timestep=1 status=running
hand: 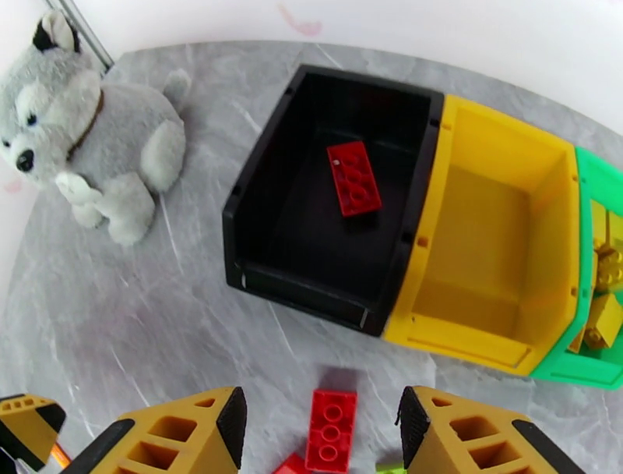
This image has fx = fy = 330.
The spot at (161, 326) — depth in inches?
10.4 in
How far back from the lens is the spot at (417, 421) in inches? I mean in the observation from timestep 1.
3.0 in
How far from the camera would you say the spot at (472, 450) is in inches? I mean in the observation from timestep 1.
2.1 in
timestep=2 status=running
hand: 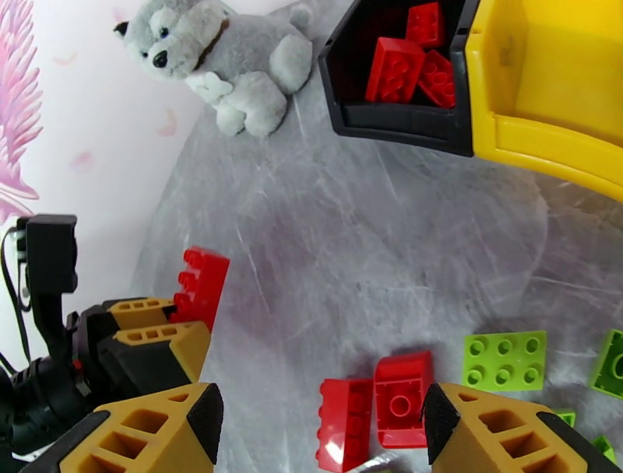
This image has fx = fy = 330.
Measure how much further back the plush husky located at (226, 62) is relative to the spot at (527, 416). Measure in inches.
9.2 in
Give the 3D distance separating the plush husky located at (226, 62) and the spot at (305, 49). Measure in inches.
3.9 in
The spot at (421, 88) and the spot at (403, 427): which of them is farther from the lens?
the spot at (421, 88)
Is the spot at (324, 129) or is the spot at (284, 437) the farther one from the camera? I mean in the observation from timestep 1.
the spot at (324, 129)
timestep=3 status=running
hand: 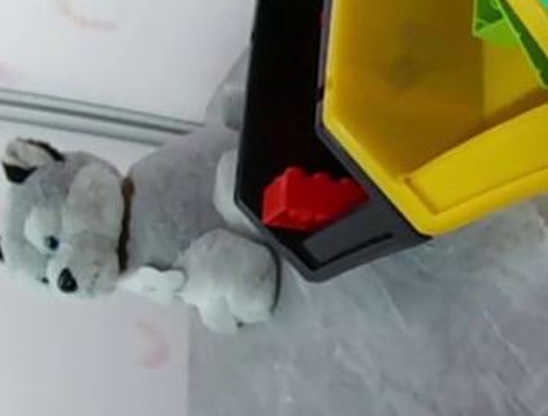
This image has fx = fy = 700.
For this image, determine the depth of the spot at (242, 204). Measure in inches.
15.4 in
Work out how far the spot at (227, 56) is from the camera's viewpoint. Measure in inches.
29.2 in
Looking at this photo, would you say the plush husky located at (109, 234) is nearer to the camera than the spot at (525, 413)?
no
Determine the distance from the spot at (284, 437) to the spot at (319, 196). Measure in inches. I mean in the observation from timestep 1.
8.1 in
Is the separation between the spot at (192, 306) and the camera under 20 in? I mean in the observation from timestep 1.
yes
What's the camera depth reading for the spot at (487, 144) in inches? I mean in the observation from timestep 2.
6.5 in
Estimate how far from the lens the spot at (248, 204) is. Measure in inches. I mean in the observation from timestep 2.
13.8 in
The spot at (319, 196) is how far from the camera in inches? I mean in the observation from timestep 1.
11.2 in
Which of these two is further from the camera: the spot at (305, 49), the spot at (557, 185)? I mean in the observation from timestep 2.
the spot at (305, 49)
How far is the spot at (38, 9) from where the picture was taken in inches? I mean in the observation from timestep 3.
26.1 in
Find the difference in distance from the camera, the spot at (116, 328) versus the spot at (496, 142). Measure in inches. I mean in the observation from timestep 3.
22.5 in
